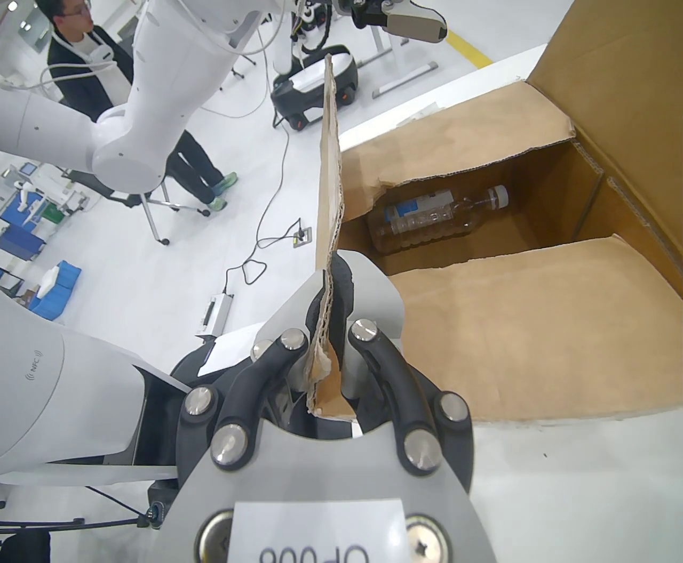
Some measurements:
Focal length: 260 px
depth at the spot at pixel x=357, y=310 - 9.7 centimeters
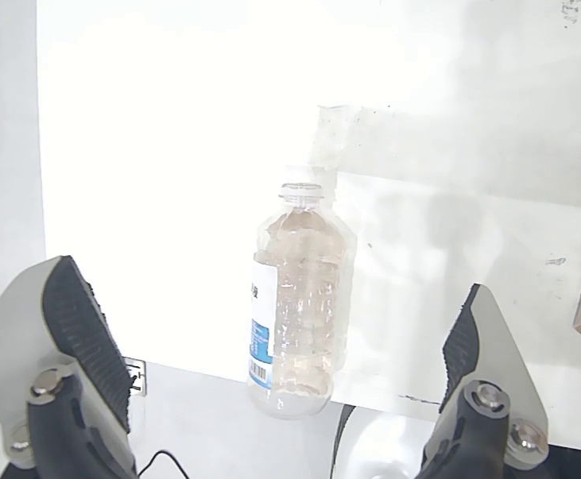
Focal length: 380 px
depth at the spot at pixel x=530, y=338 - 28.1 centimeters
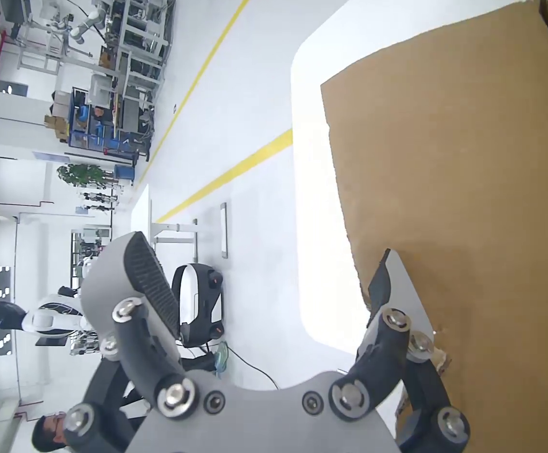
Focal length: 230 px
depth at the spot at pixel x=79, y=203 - 540.6 centimeters
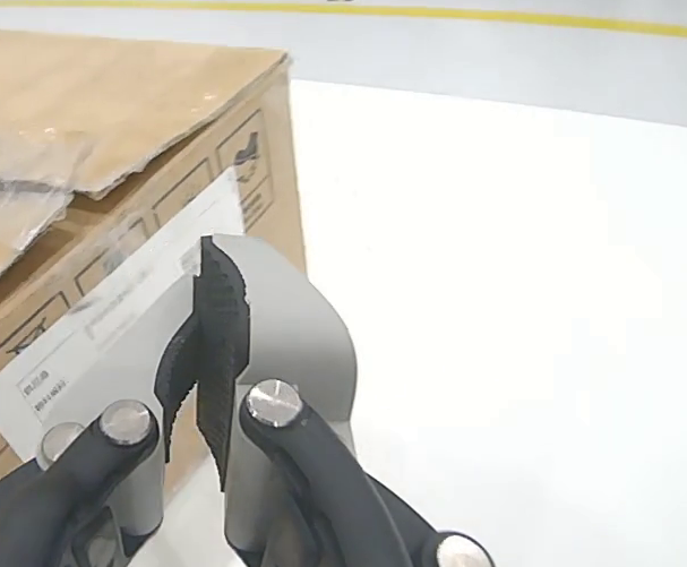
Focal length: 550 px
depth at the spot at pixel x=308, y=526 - 7.7 centimeters
